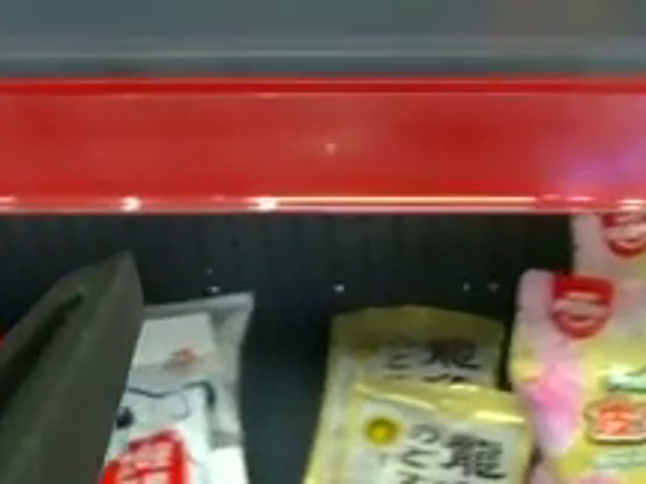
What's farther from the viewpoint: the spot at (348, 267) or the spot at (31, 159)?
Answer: spot at (348, 267)
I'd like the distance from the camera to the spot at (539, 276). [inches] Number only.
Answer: 21.6
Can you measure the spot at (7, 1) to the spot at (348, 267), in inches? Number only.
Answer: 17.5
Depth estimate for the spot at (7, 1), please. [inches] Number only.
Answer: 13.9
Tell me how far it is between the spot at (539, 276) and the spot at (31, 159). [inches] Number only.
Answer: 12.4
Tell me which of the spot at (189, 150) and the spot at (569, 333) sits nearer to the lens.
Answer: spot at (189, 150)
